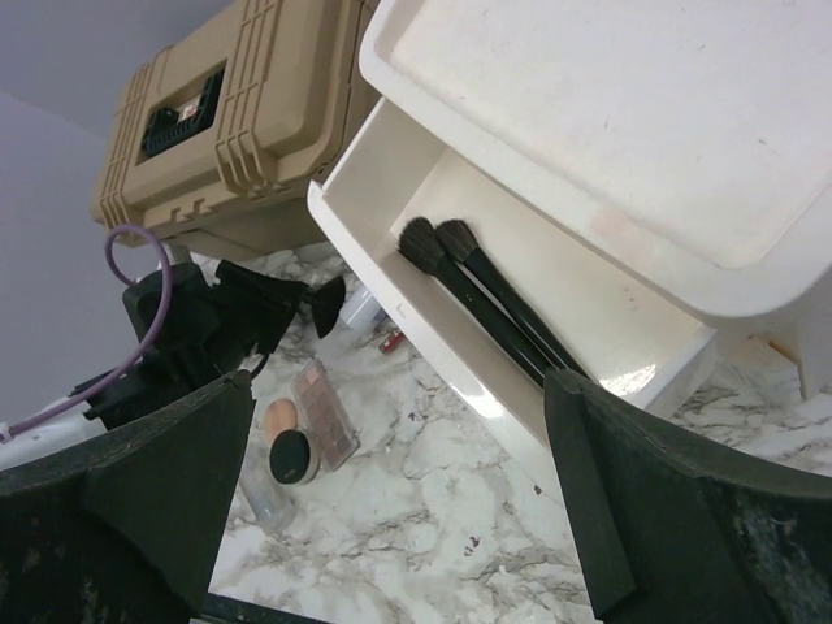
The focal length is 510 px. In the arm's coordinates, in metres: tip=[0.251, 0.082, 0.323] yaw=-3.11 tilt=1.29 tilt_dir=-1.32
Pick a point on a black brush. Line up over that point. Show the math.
Black brush: pixel (458, 239)
Spot straight below the gripper: (532, 417)
Offset right in the image ≈ -0.061 m
Offset up in the image ≈ 0.123 m
Image right, in the arm's axes = (cos(yaw), sin(yaw)) = (cos(-3.11), sin(-3.11)) = (-1.000, -0.032)
Image up, in the arm's axes = (-sin(yaw), cos(yaw)) = (0.032, -1.000)
Move = offset right × image right + offset up × image up = -0.061 × (-1.000, -0.032) + 0.123 × (0.032, -1.000) = (0.065, -0.121) m
Goal = tip + move = (0.251, 0.082) + (0.065, -0.121) = (0.316, -0.039) m
Length of the move = √(0.065² + (-0.121)²) = 0.137 m
Lined up to begin with (within 0.02 m)? 0.137 ≥ 0.02, so no
